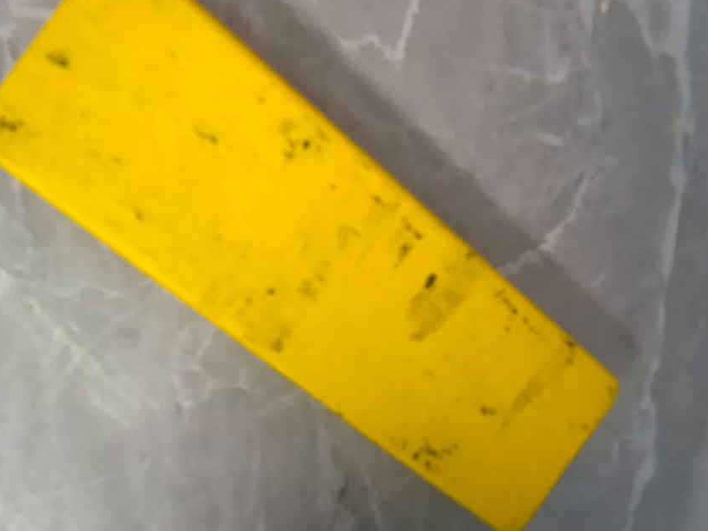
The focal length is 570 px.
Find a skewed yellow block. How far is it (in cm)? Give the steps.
Location: (138, 118)
Edge pixels: (39, 34), (583, 442)
Apparent size = sqrt((583 - 39)^2 + (442 - 34)^2) = 680 px
Physical size ≈ 8.9 cm
Distance from the camera = focal length * physical size / apparent size = 570 * 8.9 / 680 = 7.5 cm
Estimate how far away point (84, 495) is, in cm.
8.8
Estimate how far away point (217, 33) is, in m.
0.071
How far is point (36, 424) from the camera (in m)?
0.085
